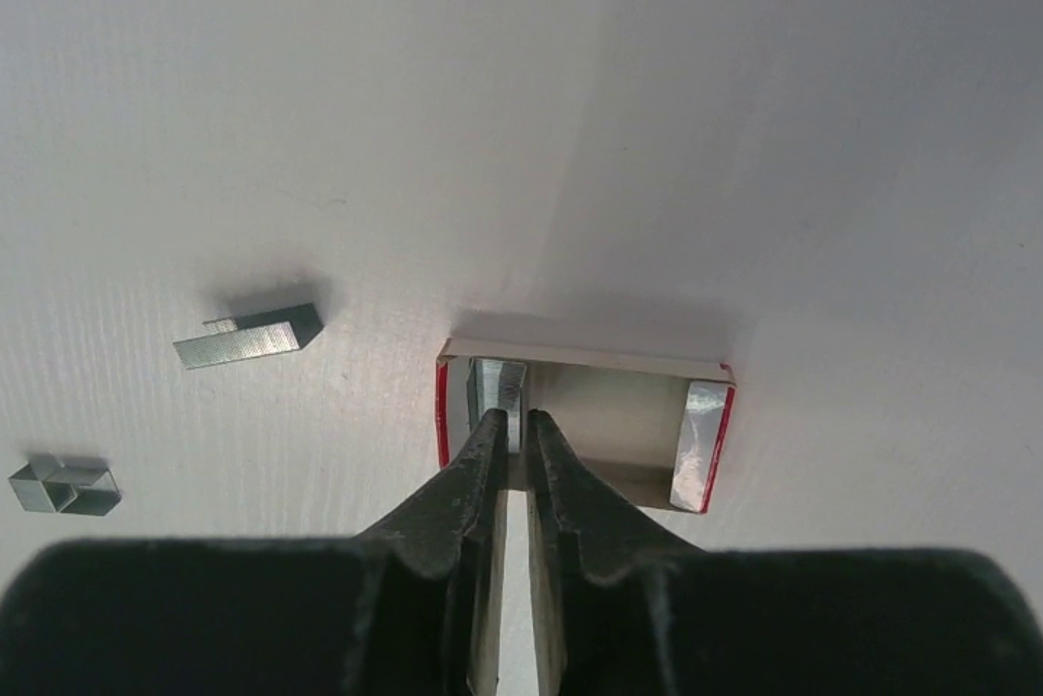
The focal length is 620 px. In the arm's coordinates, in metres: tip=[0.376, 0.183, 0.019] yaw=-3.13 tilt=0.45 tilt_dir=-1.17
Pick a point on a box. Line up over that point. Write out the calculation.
Box: at (638, 409)
Spot straight below the gripper: (522, 398)
Error right in the image ~ 0.029 m
Error up in the image ~ 0.001 m
Image right, in the arm's axes = (cos(yaw), sin(yaw)) = (cos(-3.13), sin(-3.13)) = (-1.000, -0.012)
Image up, in the arm's axes = (-sin(yaw), cos(yaw)) = (0.012, -1.000)
Move = error right * image right + error up * image up = 0.029 * (-1.000, -0.012) + 0.001 * (0.012, -1.000) = (-0.029, -0.001) m
Target = tip + move = (0.376, 0.183) + (-0.029, -0.001) = (0.347, 0.182) m
Distance to move = sqrt((-0.029)**2 + (-0.001)**2) = 0.029 m
Lined up before the move (within 0.02 m)? 0.029 >= 0.02, so no
